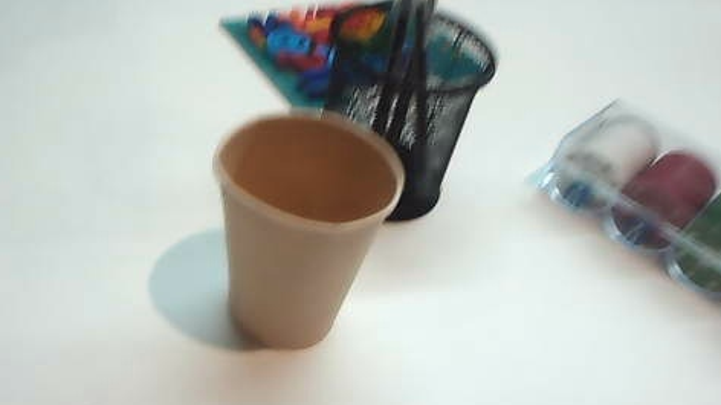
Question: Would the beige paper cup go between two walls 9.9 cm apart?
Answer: Yes

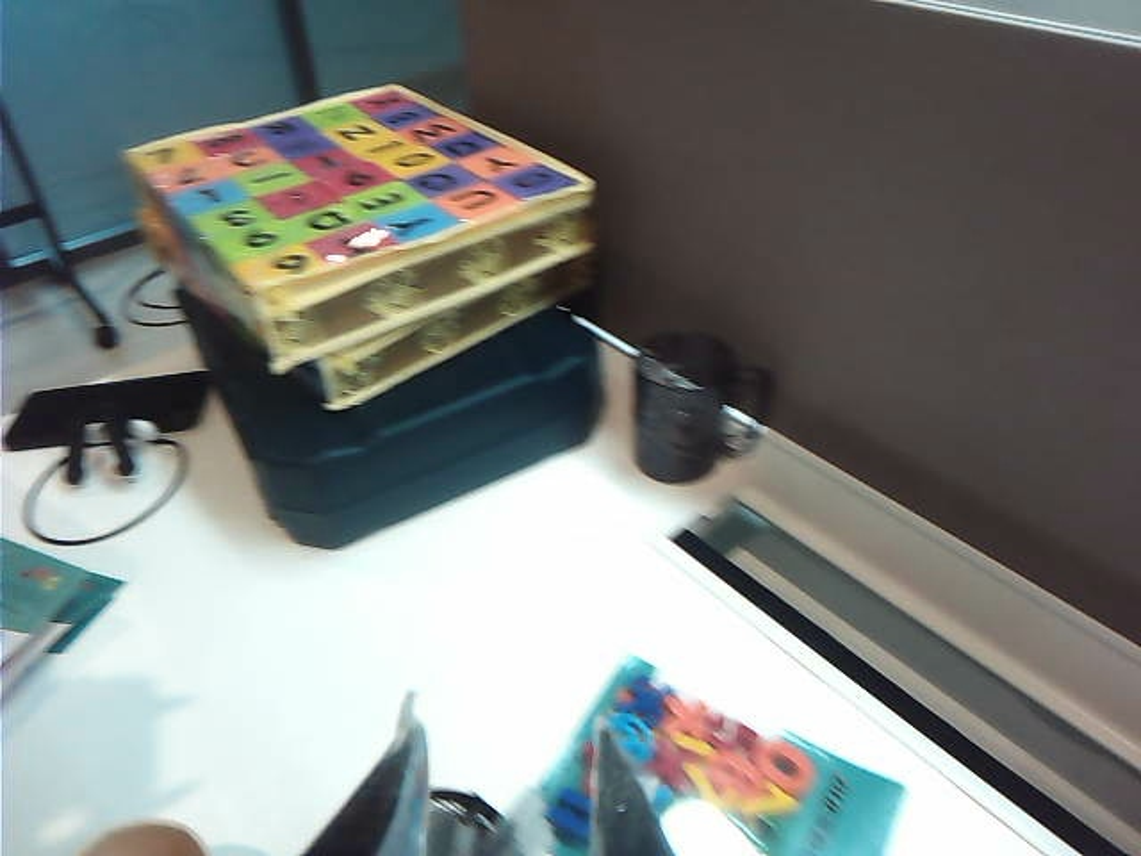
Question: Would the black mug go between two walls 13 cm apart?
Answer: Yes

